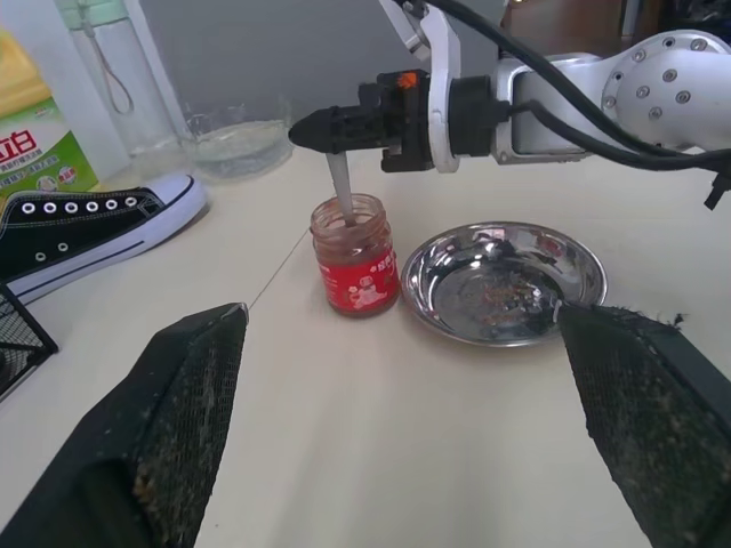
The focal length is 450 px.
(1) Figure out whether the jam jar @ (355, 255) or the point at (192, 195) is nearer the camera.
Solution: The closer one is the jam jar @ (355, 255).
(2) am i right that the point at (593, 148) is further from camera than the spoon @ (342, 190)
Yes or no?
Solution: No.
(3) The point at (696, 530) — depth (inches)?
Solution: It's 2.4 in away.
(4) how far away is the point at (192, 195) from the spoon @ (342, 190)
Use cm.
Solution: It's about 31.1 cm.
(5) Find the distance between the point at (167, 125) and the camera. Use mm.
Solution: Looks like 680 mm.
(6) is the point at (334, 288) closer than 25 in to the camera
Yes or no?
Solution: Yes.
